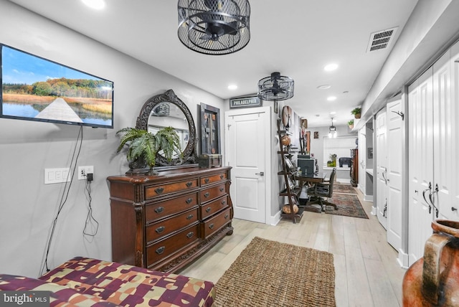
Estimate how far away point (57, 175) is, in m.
1.647
